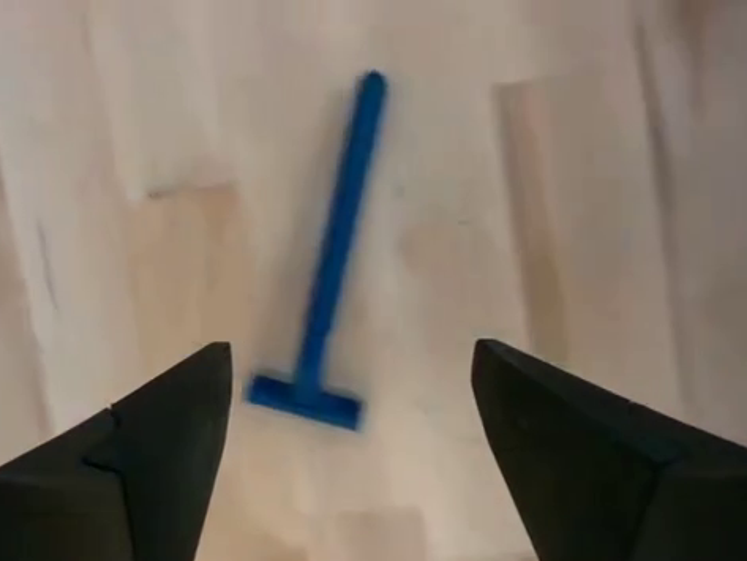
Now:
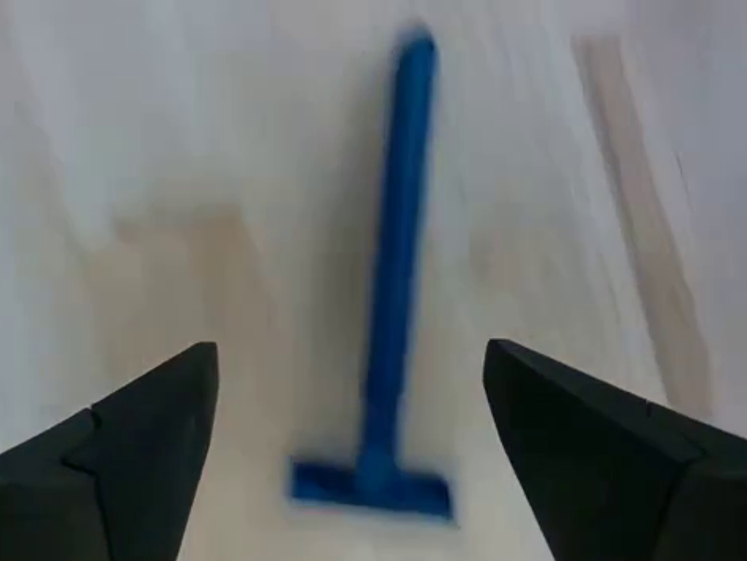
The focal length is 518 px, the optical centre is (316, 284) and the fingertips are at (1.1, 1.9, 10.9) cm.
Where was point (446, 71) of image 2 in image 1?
[396, 101]
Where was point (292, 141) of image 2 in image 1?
[278, 140]
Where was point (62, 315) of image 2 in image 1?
[105, 252]
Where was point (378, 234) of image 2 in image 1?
[329, 218]
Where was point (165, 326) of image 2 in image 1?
[174, 269]
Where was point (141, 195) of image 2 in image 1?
[168, 167]
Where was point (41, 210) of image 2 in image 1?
[100, 173]
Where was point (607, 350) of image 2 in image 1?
[491, 313]
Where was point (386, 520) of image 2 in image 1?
[312, 424]
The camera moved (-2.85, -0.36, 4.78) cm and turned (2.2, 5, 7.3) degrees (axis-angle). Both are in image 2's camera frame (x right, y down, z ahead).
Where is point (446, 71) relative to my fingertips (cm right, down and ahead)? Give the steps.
Match in image 1: (396, 101)
Lens distortion: small
Corrected for the turn = (396, 101) rotated by (-2.2, -5, -7.3) degrees = (328, 119)
Parallax in x = 328 − 446 = -118 px
Pixels from centre = 328 − 316 = 12 px
Depth = (focal length × move right − pixels from centre × move ahead) ÷ parallax = (518 × (-2.85) − 12 × 4.78) ÷ (-118) = (-1476.3 − 57.36) ÷ (-118) = -1533.66 ÷ (-118) = 13.0 cm
Right of the camera = (x − centre x) × depth ÷ focal length = (446 − 316) × 13.0 ÷ 518 = 3.3 cm
Down from the camera = (y − centre y) × depth ÷ focal length = (71 − 284) × 13.0 ÷ 518 = -5.3 cm
From the fingertips = (right, down, depth) − fingertips = (3.3, -5.3, 13.0) − (1.1, 1.9, 10.9) = (2.2, -7.2, 2.1) cm
Would closing now pinch that exact spot? no
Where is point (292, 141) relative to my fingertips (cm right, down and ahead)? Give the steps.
Match in image 1: (278, 140)
Lens distortion: small
Corrected for the turn = (278, 140) rotated by (-2.2, -5, -7.3) degrees = (216, 168)
Parallax in x = 216 − 292 = -76 px
Pixels from centre = 216 − 316 = -100 px
Depth = (focal length × move right − pixels from centre × move ahead) ÷ parallax = (518 × (-2.85) − (-100) × 4.78) ÷ (-76) = (-1476.3 − (-478)) ÷ (-76) = -998.3 ÷ (-76) = 13.1 cm
Right of the camera = (x − centre x) × depth ÷ focal length = (292 − 316) × 13.1 ÷ 518 = -0.6 cm
Down from the camera = (y − centre y) × depth ÷ focal length = (141 − 284) × 13.1 ÷ 518 = -3.6 cm
From the fingertips = (right, down, depth) − fingertips = (-0.6, -3.6, 13.1) − (1.1, 1.9, 10.9) = (-1.7, -5.5, 2.2) cm
Would closing now pinch that exact spot? no
